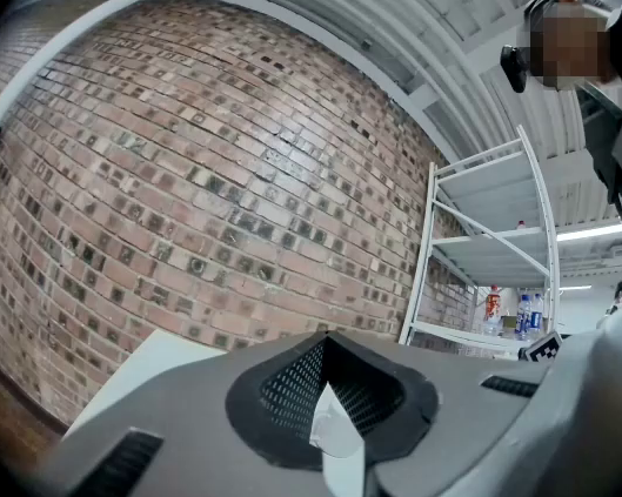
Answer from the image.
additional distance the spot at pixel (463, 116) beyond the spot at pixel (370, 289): 244 mm
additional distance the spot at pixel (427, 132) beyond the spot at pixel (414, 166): 185 mm
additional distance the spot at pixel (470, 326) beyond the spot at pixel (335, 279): 705 mm
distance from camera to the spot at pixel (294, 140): 625 mm
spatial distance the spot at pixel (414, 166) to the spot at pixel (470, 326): 1703 mm
